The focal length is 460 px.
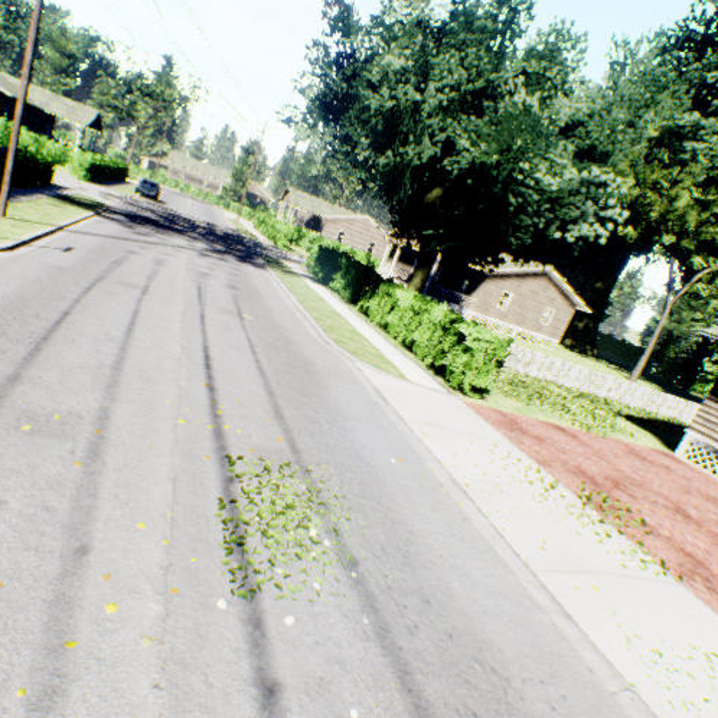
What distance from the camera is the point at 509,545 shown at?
6.80 metres

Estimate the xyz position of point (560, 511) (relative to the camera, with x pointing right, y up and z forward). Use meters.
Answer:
(3.64, -2.75, 8.62)

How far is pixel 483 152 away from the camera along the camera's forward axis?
1389 centimetres

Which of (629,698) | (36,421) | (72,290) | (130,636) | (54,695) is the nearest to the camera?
(54,695)

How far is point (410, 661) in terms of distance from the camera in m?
4.22

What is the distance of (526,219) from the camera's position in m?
14.7

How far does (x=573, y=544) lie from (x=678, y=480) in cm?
915

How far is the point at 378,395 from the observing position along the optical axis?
440 inches

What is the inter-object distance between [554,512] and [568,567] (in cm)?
172

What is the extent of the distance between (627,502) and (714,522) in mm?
2857

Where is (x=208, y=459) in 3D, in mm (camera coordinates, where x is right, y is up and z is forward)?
(-1980, -1306, 5987)

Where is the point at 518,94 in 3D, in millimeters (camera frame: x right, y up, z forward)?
(6390, 10684, 18662)

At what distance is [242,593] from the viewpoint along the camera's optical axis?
163 inches

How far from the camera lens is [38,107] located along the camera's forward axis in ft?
154

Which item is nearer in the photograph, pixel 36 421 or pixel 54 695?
pixel 54 695

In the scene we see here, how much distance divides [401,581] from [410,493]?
205 cm

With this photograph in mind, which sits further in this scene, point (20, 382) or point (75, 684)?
point (20, 382)

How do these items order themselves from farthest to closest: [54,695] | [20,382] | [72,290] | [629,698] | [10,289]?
1. [72,290]
2. [10,289]
3. [20,382]
4. [629,698]
5. [54,695]

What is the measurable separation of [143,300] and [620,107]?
48.9m

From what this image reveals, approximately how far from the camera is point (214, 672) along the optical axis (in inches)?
135

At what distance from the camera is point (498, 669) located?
4.51 meters

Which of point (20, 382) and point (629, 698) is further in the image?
point (20, 382)

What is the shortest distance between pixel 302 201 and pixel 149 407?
6159 centimetres
